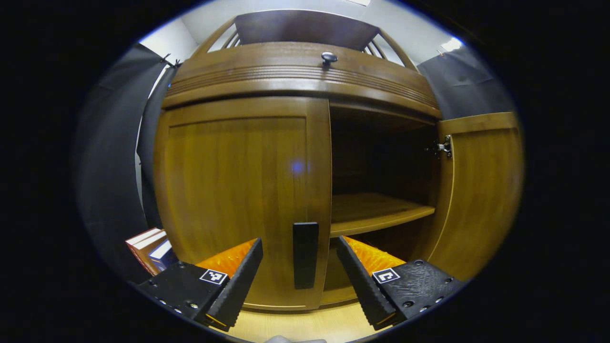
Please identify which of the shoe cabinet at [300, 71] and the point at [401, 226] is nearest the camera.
the shoe cabinet at [300, 71]
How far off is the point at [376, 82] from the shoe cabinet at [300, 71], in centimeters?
12.2 centimeters
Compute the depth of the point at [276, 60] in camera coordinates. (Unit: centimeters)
16.4 centimeters
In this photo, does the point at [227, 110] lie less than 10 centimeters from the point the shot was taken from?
nope
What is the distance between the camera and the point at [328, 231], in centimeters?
19.0 centimeters
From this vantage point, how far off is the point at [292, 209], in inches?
7.2 inches
